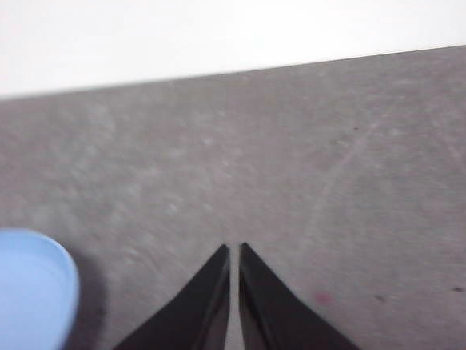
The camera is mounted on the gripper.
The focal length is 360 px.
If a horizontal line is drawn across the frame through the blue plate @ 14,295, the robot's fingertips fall above it.
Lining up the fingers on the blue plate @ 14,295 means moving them 6.7 in to the left and 4.7 in down.
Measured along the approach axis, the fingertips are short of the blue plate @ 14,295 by 4.8 in.
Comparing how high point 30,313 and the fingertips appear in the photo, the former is lower.
